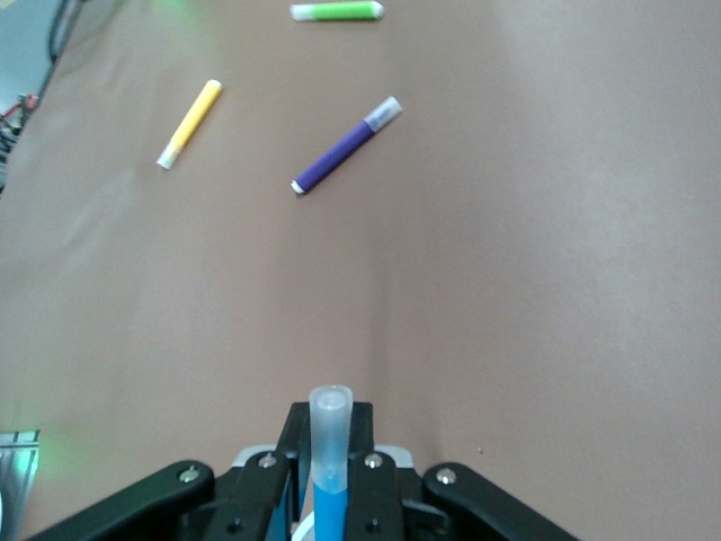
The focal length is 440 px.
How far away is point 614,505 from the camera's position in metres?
0.253

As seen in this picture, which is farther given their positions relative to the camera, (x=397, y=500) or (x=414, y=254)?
(x=414, y=254)

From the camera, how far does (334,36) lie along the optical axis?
1.667 feet

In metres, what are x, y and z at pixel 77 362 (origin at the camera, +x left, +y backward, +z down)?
(0.335, -0.506, 0.106)

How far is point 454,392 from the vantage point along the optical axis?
0.314 metres

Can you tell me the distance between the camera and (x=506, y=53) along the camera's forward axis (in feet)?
1.297

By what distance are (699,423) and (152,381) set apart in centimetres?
45.4

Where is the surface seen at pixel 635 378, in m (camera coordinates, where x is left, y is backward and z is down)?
(-0.170, -0.270, 0.066)

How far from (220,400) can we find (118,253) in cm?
26.7

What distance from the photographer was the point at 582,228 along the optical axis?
31.4 cm

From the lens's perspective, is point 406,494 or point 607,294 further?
point 607,294

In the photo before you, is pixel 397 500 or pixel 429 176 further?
pixel 429 176

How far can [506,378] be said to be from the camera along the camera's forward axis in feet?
0.991

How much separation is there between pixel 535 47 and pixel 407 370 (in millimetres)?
303

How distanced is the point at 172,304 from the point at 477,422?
337 millimetres

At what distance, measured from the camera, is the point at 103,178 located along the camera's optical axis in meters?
0.621

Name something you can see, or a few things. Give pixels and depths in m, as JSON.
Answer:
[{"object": "blue marker", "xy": [328, 475], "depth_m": 0.144}]

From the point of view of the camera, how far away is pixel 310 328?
0.385 metres
